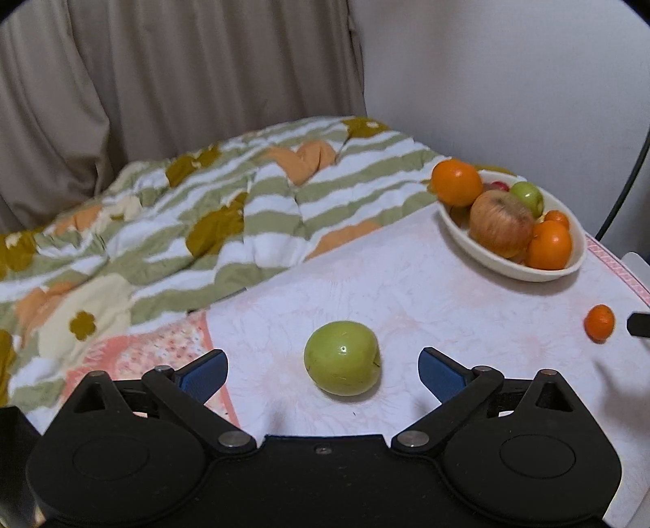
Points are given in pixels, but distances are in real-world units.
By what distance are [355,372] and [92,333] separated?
1.950 feet

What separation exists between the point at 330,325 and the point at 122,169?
1272 millimetres

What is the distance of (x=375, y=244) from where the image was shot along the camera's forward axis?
331 mm

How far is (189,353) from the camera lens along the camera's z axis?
9.95 inches

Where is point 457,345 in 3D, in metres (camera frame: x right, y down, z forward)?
(0.113, 0.052, 0.236)

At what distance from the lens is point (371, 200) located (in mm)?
670

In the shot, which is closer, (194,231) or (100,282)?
(100,282)

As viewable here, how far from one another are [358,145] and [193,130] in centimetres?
73.8

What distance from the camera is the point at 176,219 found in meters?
0.74

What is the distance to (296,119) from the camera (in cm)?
130.5

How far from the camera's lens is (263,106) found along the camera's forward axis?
3.888ft

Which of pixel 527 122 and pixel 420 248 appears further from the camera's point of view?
pixel 527 122

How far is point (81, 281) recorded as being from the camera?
1.962 feet

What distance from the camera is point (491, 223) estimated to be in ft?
0.83

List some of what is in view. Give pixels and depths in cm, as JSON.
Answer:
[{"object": "green apple", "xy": [341, 357], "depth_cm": 19.1}, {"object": "counter", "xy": [426, 292], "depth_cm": 27.7}]

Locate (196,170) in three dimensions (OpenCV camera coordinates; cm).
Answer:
(-43.8, -38.8, 92.7)

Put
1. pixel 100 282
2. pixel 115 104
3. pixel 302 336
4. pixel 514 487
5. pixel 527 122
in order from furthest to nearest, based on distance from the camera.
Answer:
pixel 115 104 → pixel 527 122 → pixel 100 282 → pixel 302 336 → pixel 514 487

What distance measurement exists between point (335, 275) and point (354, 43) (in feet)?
4.13
